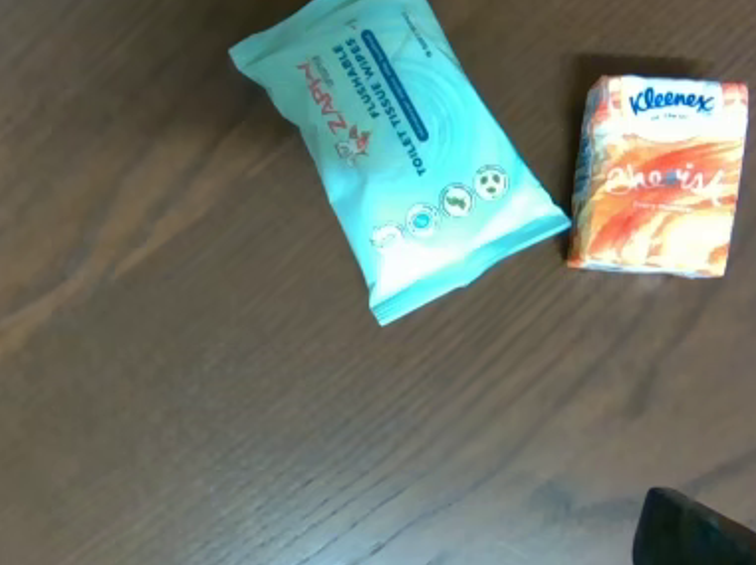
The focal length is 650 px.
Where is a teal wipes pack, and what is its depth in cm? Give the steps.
Pixel: (439, 201)
Endpoints: (321, 180), (475, 93)
Apparent size = sqrt((475 - 321)^2 + (180 - 93)^2) = 177 px
Physical size ≈ 6.9 cm
Depth = focal length * physical size / apparent size = 650 * 6.9 / 177 = 25.3 cm
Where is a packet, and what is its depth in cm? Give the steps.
Pixel: (665, 123)
Endpoints: (651, 270), (667, 80)
Apparent size = sqrt((667 - 651)^2 + (270 - 80)^2) = 191 px
Physical size ≈ 7.1 cm
Depth = focal length * physical size / apparent size = 650 * 7.1 / 191 = 24.2 cm
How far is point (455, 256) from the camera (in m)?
0.25
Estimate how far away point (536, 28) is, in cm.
27.4
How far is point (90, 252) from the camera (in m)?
0.29
